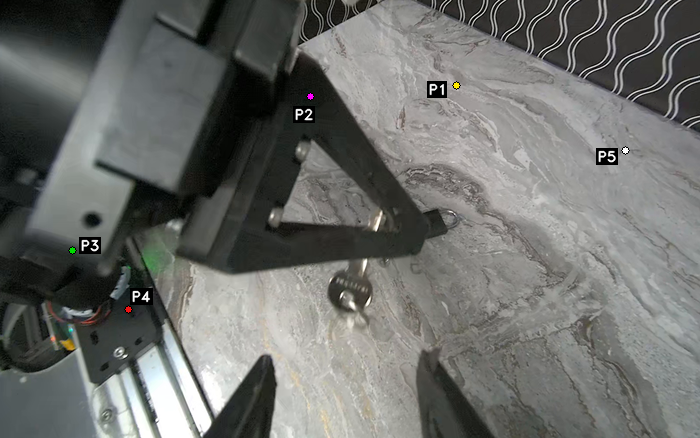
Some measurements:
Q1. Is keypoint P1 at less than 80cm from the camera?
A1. yes

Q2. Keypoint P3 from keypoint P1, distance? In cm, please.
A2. 56.4cm

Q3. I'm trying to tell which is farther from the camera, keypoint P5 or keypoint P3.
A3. keypoint P5

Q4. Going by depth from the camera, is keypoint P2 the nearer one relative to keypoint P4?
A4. yes

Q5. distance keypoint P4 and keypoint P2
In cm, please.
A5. 35.8cm

